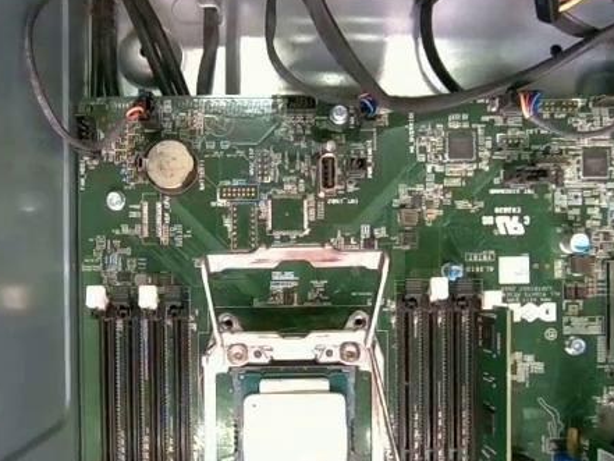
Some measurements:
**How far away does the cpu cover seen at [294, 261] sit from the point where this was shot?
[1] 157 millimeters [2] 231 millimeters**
[2] 231 millimeters

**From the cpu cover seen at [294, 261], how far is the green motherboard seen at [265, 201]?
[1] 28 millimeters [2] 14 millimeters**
[1] 28 millimeters

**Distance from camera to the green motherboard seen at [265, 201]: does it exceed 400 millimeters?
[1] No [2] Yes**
[1] No

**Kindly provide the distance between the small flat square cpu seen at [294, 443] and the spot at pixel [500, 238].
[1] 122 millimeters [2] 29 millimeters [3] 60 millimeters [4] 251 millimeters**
[1] 122 millimeters

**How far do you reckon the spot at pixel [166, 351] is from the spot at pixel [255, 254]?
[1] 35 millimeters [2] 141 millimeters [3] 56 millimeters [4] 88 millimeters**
[3] 56 millimeters

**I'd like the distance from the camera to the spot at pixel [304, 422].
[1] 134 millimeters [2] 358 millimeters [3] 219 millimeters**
[3] 219 millimeters

